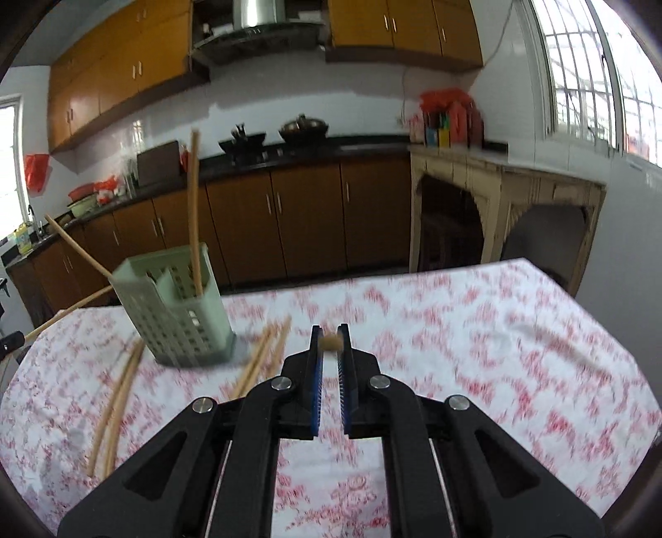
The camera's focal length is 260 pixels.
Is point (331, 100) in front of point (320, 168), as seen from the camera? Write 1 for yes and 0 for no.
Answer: 0
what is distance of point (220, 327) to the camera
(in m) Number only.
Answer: 0.29
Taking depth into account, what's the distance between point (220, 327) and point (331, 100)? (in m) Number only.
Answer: 1.86
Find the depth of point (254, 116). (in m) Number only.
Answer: 1.59
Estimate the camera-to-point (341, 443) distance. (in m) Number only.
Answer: 0.20
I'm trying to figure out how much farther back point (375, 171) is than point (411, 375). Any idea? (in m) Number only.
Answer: 1.08
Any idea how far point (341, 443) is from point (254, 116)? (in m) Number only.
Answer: 1.98
